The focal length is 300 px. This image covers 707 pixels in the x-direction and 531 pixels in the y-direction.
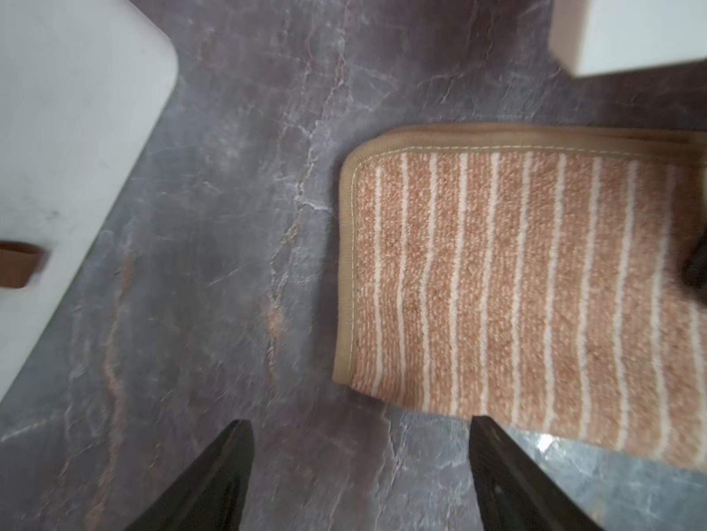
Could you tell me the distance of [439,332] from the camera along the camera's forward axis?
0.140 metres

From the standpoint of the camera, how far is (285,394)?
0.159m

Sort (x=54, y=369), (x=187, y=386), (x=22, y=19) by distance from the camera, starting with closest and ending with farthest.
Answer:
(x=22, y=19)
(x=187, y=386)
(x=54, y=369)

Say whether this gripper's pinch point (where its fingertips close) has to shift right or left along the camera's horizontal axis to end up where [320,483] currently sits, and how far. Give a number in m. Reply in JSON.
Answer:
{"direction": "left", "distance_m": 0.019}

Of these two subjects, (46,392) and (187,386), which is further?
(46,392)

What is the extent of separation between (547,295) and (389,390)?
0.082 meters

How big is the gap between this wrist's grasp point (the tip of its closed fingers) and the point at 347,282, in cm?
6.9

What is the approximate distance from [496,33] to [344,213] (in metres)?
0.107

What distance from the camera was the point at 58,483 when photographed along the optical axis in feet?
0.632

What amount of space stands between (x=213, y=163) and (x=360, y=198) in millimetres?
89

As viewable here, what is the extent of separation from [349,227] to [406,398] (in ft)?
0.268

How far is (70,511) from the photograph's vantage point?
0.623 feet

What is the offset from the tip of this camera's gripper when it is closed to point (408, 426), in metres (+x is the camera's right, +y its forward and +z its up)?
(0.024, 0.048, -0.023)

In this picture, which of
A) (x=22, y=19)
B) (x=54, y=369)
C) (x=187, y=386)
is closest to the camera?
(x=22, y=19)

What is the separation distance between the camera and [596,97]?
127 mm

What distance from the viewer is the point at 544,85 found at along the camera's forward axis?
13.3cm

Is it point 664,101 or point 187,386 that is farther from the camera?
point 187,386

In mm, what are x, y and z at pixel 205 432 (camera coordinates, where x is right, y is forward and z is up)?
(-83, 170, -87)

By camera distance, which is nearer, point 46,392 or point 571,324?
point 571,324

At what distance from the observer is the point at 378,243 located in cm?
14.8

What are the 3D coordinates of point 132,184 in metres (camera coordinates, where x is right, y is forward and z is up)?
(-0.135, 0.184, 0.046)

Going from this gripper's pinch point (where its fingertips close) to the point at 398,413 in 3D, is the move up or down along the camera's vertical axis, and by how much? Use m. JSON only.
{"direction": "down", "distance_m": 0.018}

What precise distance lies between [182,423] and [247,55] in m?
0.199

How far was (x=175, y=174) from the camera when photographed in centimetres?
17.8

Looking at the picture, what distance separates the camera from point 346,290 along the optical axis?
0.149 metres

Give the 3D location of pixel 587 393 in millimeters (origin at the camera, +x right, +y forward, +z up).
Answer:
(100, 125, -51)

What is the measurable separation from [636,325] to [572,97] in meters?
0.096
